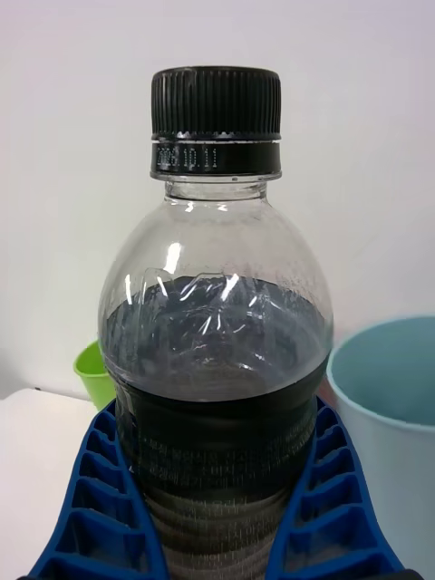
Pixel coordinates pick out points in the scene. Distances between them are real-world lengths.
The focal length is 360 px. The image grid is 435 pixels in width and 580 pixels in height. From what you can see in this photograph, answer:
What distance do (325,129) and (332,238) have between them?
0.367ft

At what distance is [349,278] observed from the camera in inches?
15.65

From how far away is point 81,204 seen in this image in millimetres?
568

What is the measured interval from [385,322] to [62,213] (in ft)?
1.69

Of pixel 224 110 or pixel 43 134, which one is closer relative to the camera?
pixel 224 110

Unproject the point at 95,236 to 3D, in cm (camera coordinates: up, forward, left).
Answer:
(9.3, 58.1, 19.3)

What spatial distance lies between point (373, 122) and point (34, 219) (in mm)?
569

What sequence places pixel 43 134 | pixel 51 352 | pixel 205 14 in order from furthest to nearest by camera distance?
pixel 51 352 → pixel 43 134 → pixel 205 14

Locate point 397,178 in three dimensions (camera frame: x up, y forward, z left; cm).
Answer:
(10.8, 33.5, -17.4)

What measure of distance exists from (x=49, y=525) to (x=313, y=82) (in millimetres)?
677

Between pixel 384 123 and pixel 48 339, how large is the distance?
0.76 m

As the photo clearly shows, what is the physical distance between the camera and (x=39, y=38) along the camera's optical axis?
476 mm

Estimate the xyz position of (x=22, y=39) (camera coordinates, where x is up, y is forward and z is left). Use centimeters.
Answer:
(35.2, 48.9, 26.6)

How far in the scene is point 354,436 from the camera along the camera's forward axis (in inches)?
11.25

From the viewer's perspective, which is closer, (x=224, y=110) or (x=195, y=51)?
(x=224, y=110)

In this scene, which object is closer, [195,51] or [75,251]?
[195,51]

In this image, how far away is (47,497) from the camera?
1.915 ft

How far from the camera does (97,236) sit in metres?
0.58

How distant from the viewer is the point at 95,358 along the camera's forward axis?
0.54 m

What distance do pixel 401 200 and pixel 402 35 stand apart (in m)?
0.14

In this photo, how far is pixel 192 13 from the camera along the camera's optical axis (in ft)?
1.22

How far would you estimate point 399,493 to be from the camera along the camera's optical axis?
27.2 cm

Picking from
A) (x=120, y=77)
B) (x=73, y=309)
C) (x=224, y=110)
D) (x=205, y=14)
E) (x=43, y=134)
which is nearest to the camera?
(x=224, y=110)
